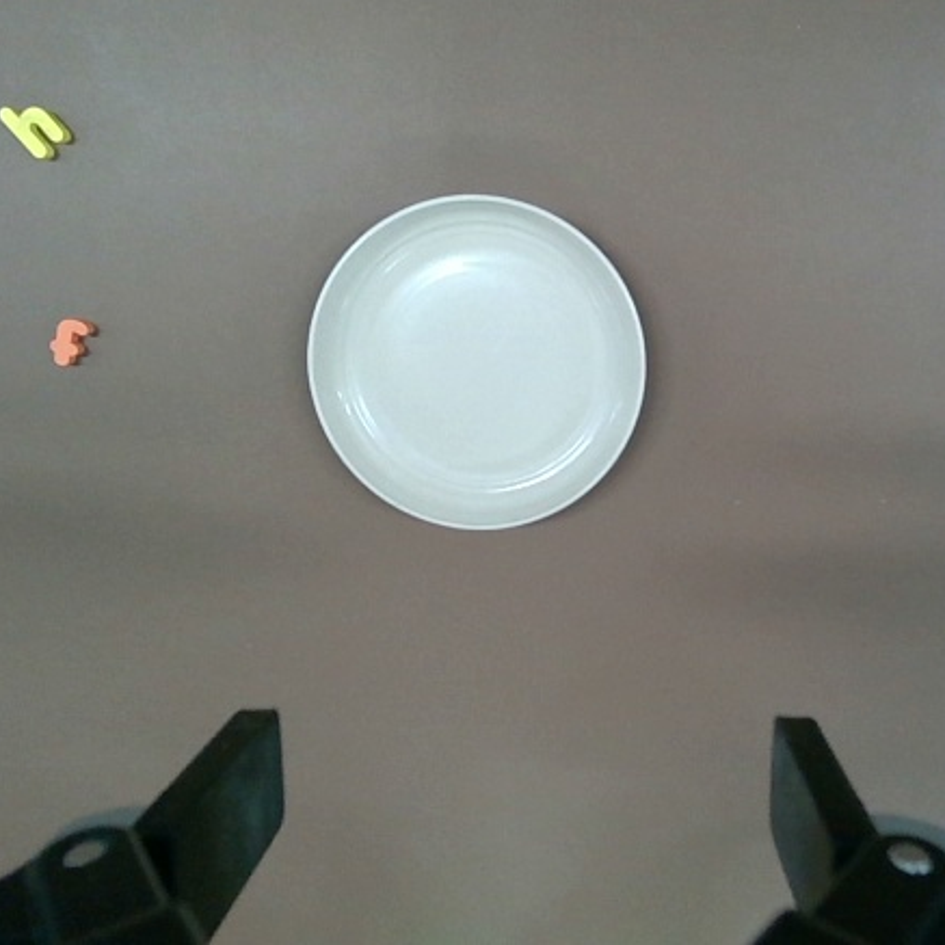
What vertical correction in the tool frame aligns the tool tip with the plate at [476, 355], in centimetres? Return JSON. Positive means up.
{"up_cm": 6.4}
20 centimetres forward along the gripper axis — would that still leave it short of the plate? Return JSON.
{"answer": true}
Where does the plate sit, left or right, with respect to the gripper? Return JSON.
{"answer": "left"}
